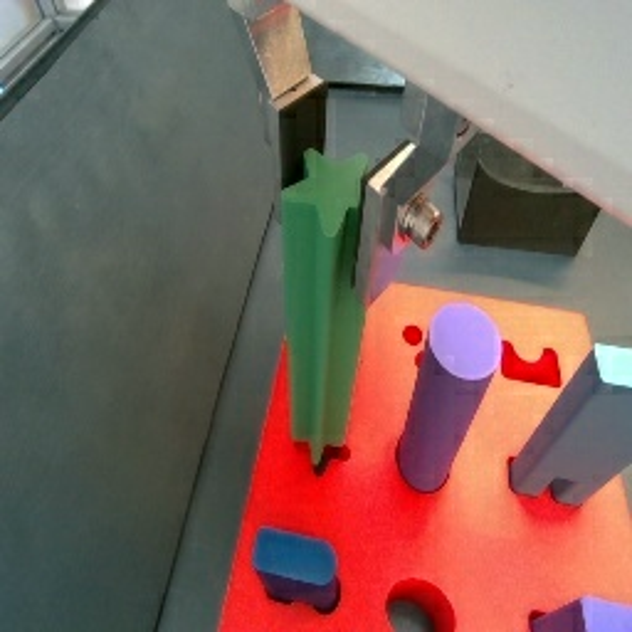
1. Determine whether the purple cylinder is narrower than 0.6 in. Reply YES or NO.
NO.
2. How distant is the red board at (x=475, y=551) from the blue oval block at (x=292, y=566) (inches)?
4.6
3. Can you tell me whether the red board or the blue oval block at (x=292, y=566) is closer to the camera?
blue oval block
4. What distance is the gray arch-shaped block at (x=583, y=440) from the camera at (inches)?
7.5
